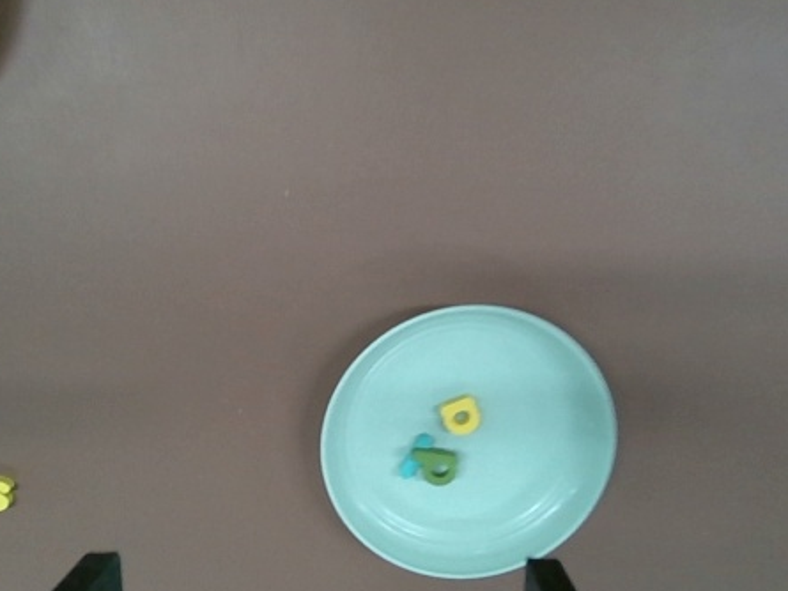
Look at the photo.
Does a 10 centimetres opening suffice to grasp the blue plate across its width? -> Nope
